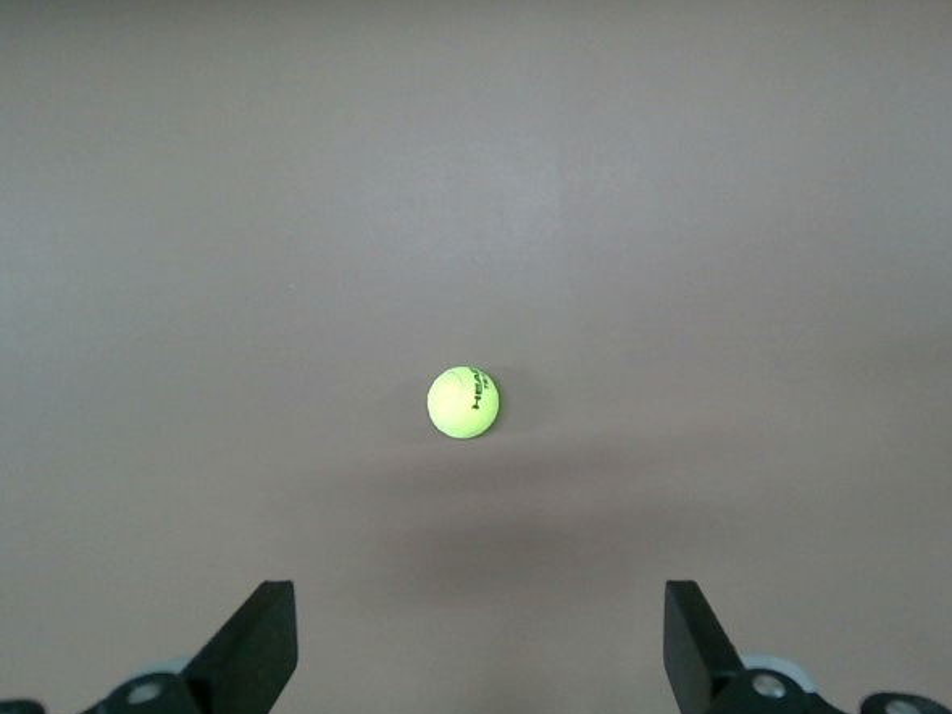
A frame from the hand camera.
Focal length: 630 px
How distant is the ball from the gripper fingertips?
39.7 centimeters.

